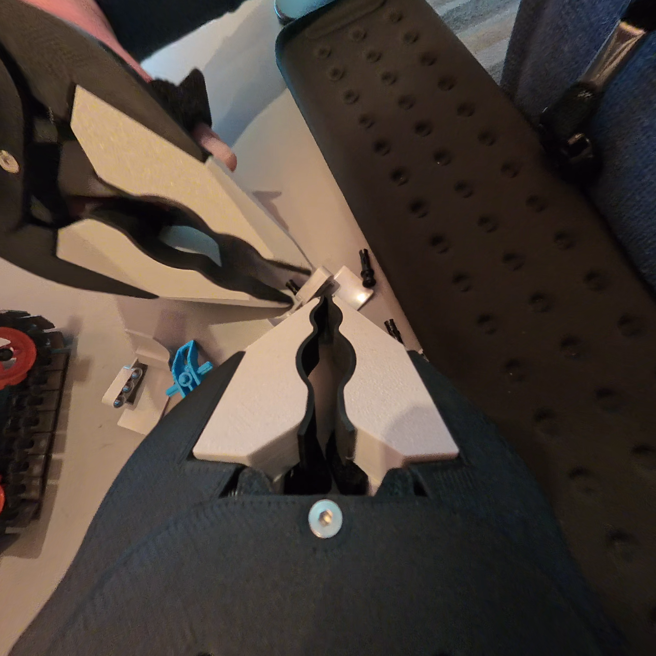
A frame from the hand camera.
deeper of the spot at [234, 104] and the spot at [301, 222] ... spot at [234, 104]
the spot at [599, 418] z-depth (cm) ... 10.4
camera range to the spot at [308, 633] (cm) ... 3.8
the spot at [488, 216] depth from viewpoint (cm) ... 13.0
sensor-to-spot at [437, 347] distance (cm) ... 12.9
